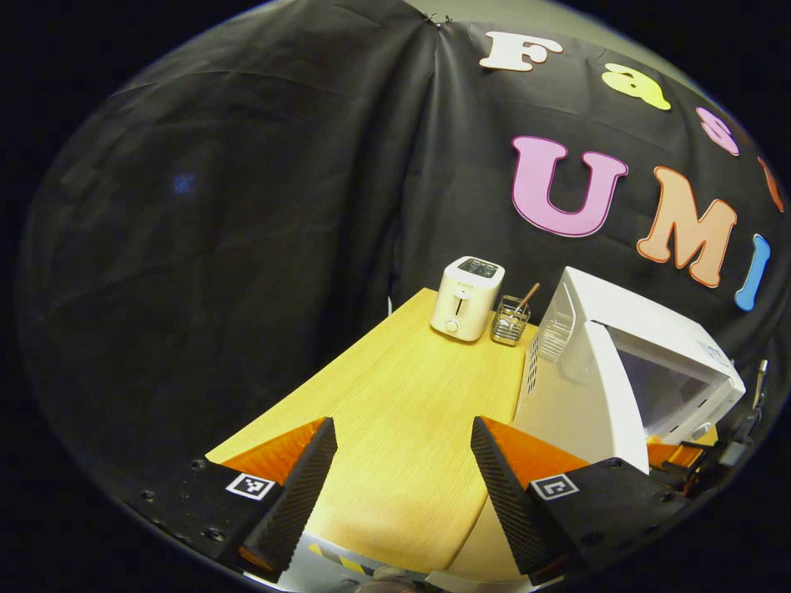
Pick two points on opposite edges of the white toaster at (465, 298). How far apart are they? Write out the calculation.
Actual size ~ 12.1 cm
Edges: (438, 289), (492, 307)
Size in the image = sqrt((492 - 438)**2 + (307 - 289)**2) = 57 px
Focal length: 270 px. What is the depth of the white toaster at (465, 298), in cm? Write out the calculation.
Depth = focal length * actual size / size in the image = 270 * 12.1 / 57 = 57.3 cm
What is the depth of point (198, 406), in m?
0.345
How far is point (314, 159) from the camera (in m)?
0.416
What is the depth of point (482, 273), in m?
0.571
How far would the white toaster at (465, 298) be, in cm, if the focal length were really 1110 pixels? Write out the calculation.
Depth = focal length * actual size / size in the image = 1110 * 12.1 / 57 = 235.6 cm
